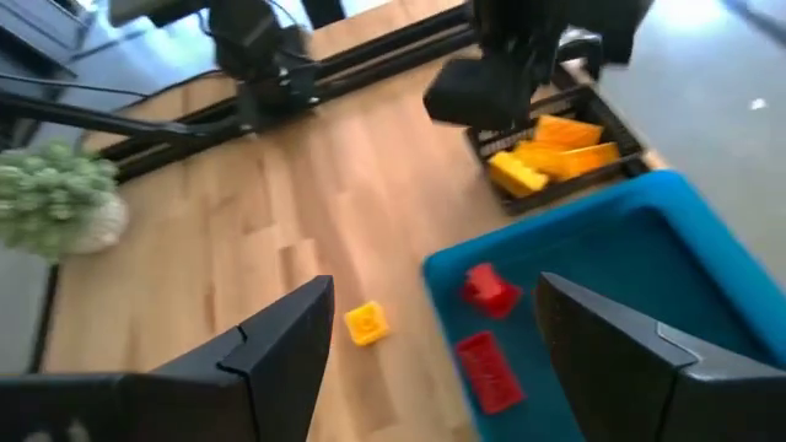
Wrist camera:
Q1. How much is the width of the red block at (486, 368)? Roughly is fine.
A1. 0.04 m

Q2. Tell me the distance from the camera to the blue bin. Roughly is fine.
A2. 0.41 m

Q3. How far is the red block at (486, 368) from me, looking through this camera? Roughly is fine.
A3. 0.36 m

